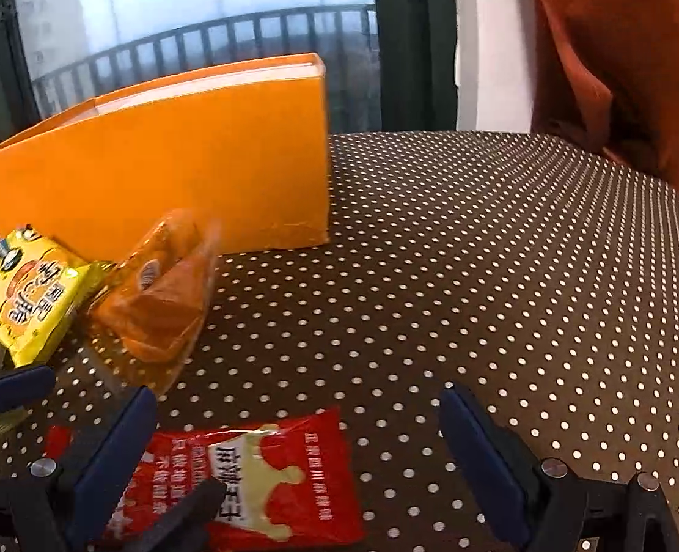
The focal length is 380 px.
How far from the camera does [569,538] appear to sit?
0.157 ft

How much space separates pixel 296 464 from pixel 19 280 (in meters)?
0.19

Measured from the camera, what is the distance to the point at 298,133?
0.676 feet

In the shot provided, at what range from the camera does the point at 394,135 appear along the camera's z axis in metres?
0.46

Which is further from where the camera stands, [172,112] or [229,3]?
[229,3]

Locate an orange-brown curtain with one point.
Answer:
(623, 19)

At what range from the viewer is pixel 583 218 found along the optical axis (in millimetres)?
282

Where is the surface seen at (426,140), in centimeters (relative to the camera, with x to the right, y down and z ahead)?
(11.1, -16.7, 43.8)

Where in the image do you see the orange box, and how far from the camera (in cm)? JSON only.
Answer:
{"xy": [178, 172], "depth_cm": 21.2}

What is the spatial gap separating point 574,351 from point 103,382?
0.25 meters

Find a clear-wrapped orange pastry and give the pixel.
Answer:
(159, 305)

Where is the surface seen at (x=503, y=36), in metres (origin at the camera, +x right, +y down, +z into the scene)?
(0.247, -0.344, 0.429)

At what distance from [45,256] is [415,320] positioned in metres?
0.22

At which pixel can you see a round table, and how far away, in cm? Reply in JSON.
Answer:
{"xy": [513, 294], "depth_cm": 21.2}

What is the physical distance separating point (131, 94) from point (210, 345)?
0.37 metres

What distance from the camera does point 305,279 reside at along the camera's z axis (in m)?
0.23

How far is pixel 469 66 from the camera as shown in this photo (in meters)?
0.49

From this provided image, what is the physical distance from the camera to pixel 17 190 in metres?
0.20

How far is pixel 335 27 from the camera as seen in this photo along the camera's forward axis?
0.55m

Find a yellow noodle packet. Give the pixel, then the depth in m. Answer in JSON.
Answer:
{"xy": [32, 303], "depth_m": 0.162}

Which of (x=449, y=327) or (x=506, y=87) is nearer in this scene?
(x=449, y=327)

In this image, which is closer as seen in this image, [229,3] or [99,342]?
[99,342]

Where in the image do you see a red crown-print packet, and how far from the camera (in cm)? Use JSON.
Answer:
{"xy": [262, 485], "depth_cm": 11.9}
